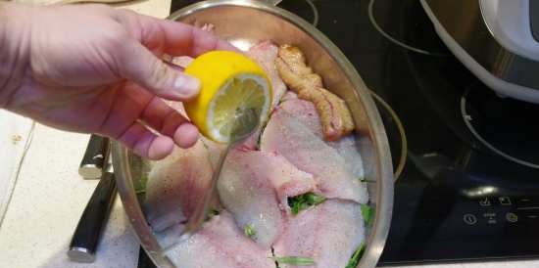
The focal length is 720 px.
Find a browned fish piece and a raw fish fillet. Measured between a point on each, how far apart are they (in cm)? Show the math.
Browned fish piece: at (314, 92), depth ≈ 73.9 cm
Raw fish fillet: at (312, 156), depth ≈ 69.2 cm
Gap in the image plane ≈ 6.5 cm
Depth gap = 73.9 − 69.2 = 4.7 cm
Total distance = √(gap in the image plane² + depth gap²) = √(6.5² + 4.7²) = 8.0 cm
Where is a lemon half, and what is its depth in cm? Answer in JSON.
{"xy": [226, 92], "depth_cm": 57.2}
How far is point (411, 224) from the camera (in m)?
0.63
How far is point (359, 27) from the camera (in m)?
0.83
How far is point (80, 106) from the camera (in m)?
0.60
